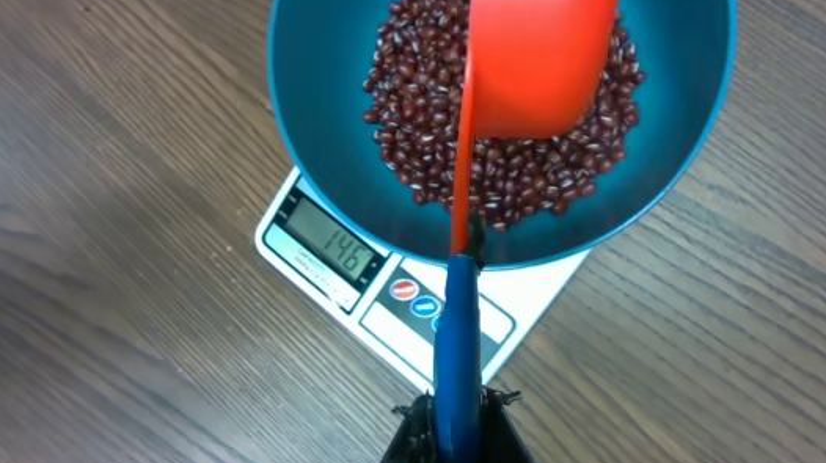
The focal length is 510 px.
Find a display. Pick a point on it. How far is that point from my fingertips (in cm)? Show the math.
Where the fingertips would meet: pixel (470, 425), depth ≈ 9.5 cm
Display: pixel (313, 226), depth ≈ 27.6 cm
Ahead = object depth - fingertip depth = 27.6 - 9.5 = 18.1 cm
Right of the fingertips ≈ -8.6 cm
Down from the fingertips ≈ -4.1 cm
Straight-line distance = √(ahead² + right² + down²) = √(18.1² + (-8.6)² + (-4.1)²) = 20.5 cm
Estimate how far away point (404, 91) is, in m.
0.23
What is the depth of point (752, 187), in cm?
25.6
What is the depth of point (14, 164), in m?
0.33
